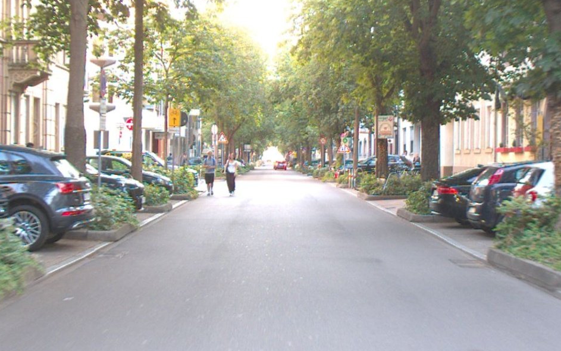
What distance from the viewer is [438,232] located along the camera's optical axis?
21352mm

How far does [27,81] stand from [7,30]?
1.91 meters

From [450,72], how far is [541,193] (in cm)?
936

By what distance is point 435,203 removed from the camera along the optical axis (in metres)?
21.8

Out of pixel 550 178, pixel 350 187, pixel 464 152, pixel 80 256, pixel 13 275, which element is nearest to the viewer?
pixel 13 275

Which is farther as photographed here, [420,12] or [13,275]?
[420,12]

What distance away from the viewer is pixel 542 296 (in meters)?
11.9

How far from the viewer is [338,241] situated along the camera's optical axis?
761 inches

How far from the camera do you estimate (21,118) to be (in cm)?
3803

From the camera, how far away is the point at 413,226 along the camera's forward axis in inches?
924

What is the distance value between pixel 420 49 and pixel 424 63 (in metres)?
0.78

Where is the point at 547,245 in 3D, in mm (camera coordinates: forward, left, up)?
(14108, -3928, -980)

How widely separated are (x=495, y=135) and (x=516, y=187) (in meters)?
26.2

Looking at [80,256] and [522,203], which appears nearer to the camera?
[522,203]

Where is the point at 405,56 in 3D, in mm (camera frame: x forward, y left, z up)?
(25177, -3278, 2974)

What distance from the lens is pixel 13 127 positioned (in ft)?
118

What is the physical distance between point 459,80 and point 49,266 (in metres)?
11.6

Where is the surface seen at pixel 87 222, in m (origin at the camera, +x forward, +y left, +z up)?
(16.51, 3.31, -0.77)

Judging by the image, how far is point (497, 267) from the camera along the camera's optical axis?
48.0 feet

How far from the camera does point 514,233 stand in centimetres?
1545

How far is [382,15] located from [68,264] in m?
15.1

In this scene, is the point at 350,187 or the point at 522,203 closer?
the point at 522,203

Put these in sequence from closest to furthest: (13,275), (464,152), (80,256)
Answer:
(13,275) → (80,256) → (464,152)
